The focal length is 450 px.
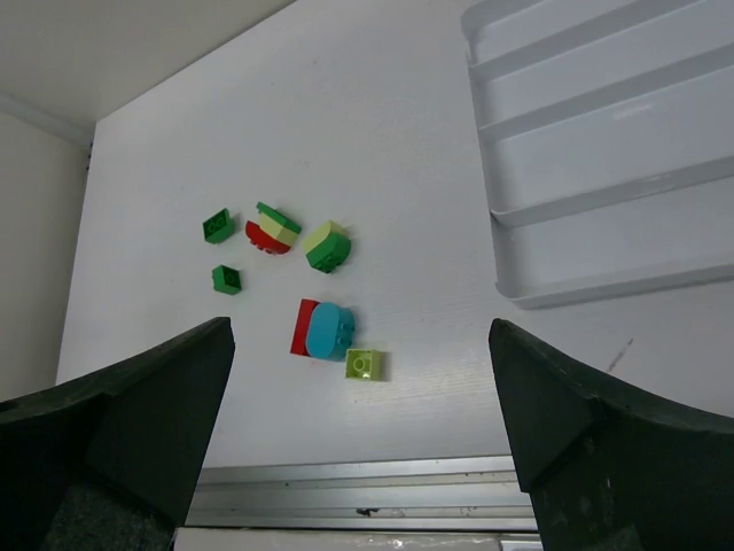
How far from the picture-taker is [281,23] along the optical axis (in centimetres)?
72.3

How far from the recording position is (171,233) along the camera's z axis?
0.720 meters

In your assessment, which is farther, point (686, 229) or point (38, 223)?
point (38, 223)

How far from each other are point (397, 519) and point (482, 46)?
525 millimetres

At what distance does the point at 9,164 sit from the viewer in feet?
2.787

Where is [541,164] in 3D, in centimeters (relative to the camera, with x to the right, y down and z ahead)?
(16.6, -10.8, 45.2)

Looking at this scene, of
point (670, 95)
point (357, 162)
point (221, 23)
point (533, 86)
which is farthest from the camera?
point (221, 23)

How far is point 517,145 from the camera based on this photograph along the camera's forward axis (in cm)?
47.0

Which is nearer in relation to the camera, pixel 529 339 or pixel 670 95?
pixel 529 339

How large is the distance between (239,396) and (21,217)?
0.631 meters

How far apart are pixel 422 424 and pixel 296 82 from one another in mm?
515

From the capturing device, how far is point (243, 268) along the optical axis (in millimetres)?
621

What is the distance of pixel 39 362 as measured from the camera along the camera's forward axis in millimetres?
812

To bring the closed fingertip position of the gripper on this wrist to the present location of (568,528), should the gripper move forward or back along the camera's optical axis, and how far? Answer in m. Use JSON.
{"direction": "back", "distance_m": 0.061}

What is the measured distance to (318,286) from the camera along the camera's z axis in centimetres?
55.1

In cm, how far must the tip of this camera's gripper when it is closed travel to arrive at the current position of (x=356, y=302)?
37.0

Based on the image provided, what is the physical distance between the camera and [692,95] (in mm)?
400

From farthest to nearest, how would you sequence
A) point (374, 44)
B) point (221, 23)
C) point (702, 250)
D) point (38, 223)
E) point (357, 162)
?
1. point (38, 223)
2. point (221, 23)
3. point (374, 44)
4. point (357, 162)
5. point (702, 250)

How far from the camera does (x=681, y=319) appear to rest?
0.363 meters

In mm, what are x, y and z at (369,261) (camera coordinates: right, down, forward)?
(-8, -13, 524)

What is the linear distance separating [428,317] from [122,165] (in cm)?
70.8

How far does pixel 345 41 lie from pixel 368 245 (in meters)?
0.319

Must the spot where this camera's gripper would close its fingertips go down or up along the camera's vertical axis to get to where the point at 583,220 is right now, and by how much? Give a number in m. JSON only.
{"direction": "up", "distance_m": 0.067}

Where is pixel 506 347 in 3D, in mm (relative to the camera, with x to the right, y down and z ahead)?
(38, 22, 131)

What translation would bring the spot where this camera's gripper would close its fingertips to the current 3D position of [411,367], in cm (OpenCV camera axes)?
(4.1, 8.0, 31.7)

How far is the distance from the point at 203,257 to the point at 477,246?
414 millimetres

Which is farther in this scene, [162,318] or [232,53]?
[232,53]
